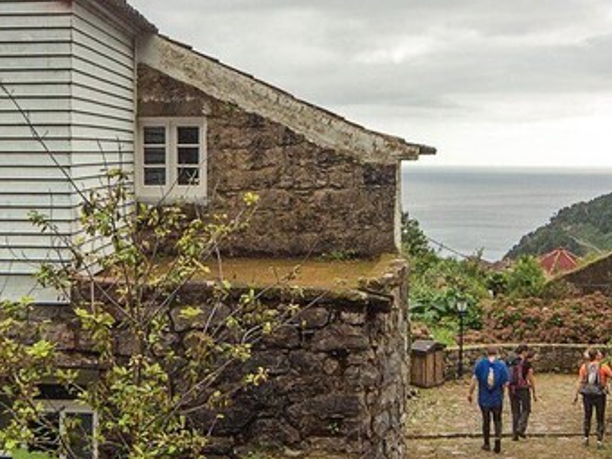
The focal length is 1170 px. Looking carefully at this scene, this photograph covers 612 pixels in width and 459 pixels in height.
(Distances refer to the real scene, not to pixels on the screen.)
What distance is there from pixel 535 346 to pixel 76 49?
1919 centimetres

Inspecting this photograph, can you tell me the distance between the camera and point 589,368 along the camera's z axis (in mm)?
18068

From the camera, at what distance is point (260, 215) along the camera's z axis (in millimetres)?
11798

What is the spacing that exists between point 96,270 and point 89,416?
1262 millimetres

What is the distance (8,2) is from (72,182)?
5.10 ft

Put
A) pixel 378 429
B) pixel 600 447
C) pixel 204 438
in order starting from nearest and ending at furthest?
pixel 204 438, pixel 378 429, pixel 600 447

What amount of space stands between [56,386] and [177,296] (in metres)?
1.77

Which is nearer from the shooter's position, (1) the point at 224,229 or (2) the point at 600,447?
(1) the point at 224,229

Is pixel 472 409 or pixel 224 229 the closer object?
pixel 224 229

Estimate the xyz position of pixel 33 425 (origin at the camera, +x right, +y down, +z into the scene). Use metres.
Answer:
(-2.25, 1.62, 9.56)

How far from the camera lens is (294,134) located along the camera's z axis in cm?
1180

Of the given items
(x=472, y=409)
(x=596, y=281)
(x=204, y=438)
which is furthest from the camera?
(x=596, y=281)

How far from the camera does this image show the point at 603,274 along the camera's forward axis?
33153 millimetres

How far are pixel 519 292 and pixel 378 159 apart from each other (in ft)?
71.8

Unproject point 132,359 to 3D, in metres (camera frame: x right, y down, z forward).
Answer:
(-1.16, 0.87, 7.80)

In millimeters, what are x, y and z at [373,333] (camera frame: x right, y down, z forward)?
(505, 782, 8684)

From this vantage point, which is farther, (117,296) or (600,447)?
(600,447)

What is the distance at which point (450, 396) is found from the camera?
75.7 ft

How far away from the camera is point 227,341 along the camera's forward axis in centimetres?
873

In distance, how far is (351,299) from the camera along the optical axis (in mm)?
8451

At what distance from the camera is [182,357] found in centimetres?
879

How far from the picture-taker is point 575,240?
65933 mm

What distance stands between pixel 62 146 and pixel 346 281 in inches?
103
